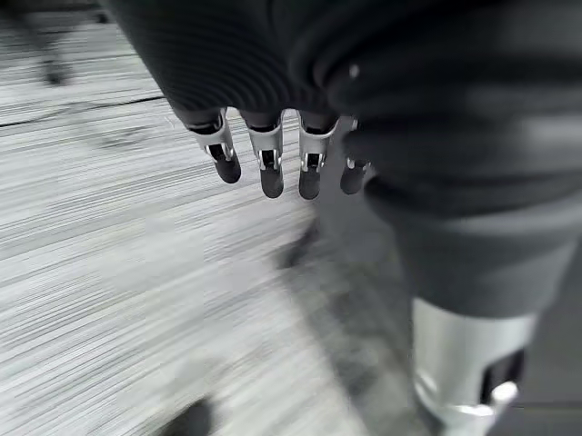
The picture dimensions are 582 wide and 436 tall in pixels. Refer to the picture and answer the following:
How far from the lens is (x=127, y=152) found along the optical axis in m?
0.68

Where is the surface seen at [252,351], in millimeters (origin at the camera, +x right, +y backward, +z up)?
(-85, -553, -228)

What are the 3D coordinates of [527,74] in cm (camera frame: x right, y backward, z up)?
(3.4, -4.2, 2.4)

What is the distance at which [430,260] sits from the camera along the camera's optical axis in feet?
0.22

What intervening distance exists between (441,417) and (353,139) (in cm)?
9.3

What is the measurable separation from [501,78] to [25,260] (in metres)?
0.69

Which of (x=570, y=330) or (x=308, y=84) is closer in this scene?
(x=308, y=84)

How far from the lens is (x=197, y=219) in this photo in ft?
2.15

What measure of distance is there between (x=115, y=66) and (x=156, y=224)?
1.675 feet

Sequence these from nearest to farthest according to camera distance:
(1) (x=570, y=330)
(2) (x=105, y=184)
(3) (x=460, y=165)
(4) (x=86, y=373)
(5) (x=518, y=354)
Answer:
(3) (x=460, y=165) → (5) (x=518, y=354) → (1) (x=570, y=330) → (4) (x=86, y=373) → (2) (x=105, y=184)

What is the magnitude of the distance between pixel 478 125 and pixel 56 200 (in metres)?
0.74

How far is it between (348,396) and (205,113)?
24.70 inches

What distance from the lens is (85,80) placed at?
0.73 meters

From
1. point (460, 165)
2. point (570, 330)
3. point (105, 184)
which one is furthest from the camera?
point (105, 184)

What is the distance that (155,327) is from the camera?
518 millimetres

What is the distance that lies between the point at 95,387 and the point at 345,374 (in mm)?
446

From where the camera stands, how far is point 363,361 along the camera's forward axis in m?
0.62

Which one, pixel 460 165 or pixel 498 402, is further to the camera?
pixel 498 402

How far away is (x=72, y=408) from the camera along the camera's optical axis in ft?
1.42

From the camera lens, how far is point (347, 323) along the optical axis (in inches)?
25.63

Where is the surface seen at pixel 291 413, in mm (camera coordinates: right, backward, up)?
(-8, -526, -330)

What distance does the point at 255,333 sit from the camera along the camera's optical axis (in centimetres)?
57.2

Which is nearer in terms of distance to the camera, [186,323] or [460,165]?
[460,165]
